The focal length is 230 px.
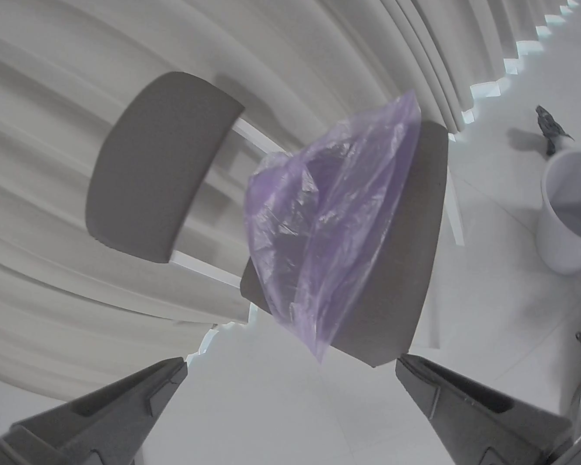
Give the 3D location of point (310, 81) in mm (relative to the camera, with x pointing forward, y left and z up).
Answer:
(570, -59, 425)

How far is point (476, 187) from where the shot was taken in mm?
612

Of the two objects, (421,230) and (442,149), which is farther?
(442,149)

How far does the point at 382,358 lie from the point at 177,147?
487 millimetres

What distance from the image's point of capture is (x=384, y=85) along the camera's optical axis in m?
0.629

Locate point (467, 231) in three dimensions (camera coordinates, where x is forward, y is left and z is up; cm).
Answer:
(58.6, -53.9, 1.1)

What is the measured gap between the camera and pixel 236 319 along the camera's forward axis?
1005mm

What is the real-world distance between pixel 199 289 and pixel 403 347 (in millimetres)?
839

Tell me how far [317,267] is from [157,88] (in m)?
0.465

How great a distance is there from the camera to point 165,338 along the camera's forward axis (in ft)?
3.609

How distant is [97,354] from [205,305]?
0.898 meters

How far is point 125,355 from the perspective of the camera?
105.5 centimetres

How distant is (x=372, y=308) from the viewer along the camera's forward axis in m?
0.254

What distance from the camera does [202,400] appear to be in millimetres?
1044

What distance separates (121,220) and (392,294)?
1.473ft

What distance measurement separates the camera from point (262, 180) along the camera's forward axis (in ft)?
1.246

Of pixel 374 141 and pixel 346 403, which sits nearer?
pixel 374 141

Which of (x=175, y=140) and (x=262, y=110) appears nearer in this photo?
(x=175, y=140)

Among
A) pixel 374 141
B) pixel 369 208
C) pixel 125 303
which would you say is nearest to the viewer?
pixel 369 208

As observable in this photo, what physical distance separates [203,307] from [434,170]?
0.934 metres

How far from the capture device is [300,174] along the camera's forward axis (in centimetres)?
37.4

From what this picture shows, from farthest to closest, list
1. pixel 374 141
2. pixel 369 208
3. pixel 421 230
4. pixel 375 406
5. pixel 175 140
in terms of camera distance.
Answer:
1. pixel 375 406
2. pixel 175 140
3. pixel 374 141
4. pixel 369 208
5. pixel 421 230

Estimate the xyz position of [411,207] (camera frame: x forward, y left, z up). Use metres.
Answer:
(0.279, -0.161, 0.034)
